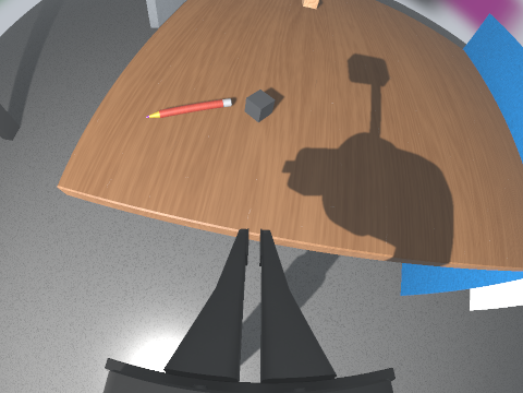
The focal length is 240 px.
the marker near [192, 108] left or right of hand	left
the block near [259, 105] distance (gripper tips)	195 millimeters
the marker near [192, 108] along-axis offset from the jaw tips	198 millimeters
side offset from the gripper to the spot at pixel [278, 109]	right 28 millimeters
the spot at pixel [195, 70] sideways correction	left 100 millimeters
